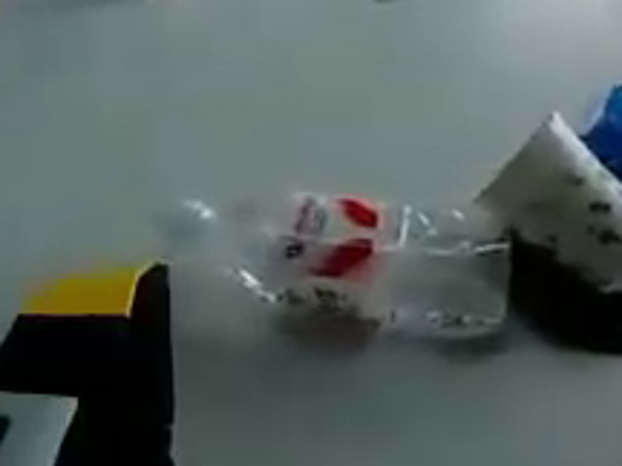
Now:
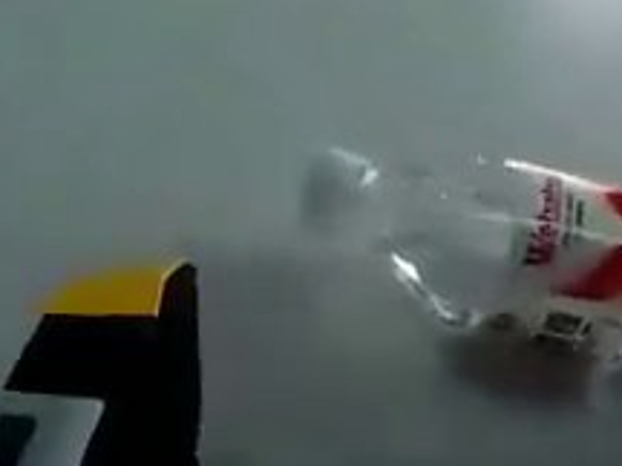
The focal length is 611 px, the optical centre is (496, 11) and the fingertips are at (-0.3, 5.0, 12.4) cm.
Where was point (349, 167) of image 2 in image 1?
[192, 212]
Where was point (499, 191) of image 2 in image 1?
[277, 213]
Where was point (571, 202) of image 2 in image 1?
[318, 214]
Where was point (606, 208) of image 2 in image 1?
[340, 215]
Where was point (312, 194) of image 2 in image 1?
[173, 235]
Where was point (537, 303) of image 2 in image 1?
[305, 281]
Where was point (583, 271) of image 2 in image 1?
[326, 259]
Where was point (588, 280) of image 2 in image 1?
[331, 265]
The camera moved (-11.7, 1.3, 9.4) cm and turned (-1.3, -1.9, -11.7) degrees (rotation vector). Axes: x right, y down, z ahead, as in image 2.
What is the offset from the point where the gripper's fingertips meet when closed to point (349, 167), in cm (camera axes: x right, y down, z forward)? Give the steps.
Match in image 1: (192, 212)
Lens distortion: too large to triangulate
Estimated depth ~ 19.0 cm
Right of the camera ~ -4.8 cm
Down from the camera ~ 5.1 cm
Offset = (right, down, depth) - fingertips = (-4.8, 5.1, 19.0) - (-0.3, 5.0, 12.4) = (-4.5, 0.1, 6.6) cm
Would the fingertips close on that exact spot? no
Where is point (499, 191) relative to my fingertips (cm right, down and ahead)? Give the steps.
Match in image 1: (277, 213)
Lens distortion: too large to triangulate
Estimated depth ~ 18.5 cm
Right of the camera ~ 0.1 cm
Down from the camera ~ 5.6 cm
Offset = (right, down, depth) - fingertips = (0.1, 5.6, 18.5) - (-0.3, 5.0, 12.4) = (0.4, 0.6, 6.1) cm
Would the fingertips close on that exact spot? no
